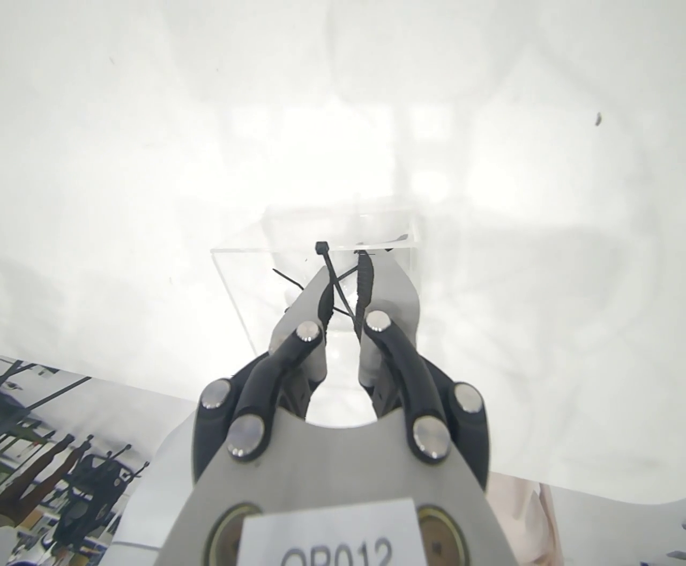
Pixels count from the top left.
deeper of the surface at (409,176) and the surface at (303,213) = the surface at (303,213)
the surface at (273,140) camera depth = 117 mm
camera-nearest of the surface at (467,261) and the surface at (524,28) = the surface at (524,28)
